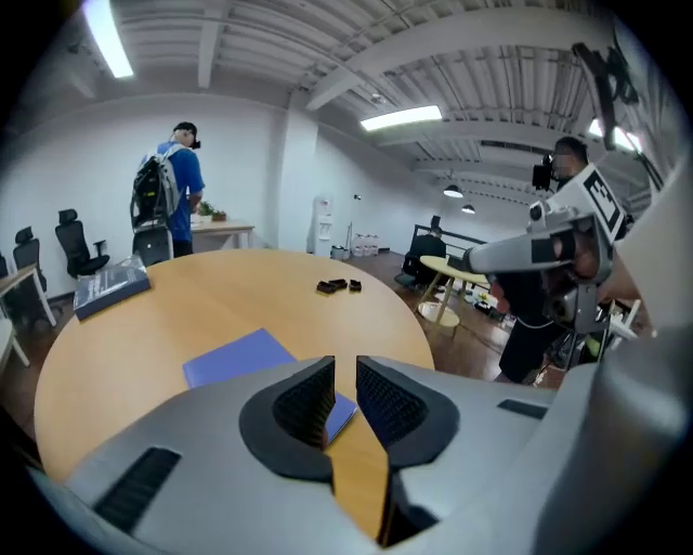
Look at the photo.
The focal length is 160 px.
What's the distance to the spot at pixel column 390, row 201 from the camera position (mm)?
Approx. 4298 mm
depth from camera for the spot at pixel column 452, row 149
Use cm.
Approx. 288.0 cm
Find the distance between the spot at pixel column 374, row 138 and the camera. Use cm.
Approx. 311.7 cm
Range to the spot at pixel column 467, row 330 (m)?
Approx. 1.574 m
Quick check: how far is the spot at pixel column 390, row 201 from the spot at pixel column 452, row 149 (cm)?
Approx. 209.3 cm
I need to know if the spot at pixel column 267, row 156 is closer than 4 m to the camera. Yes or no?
Yes
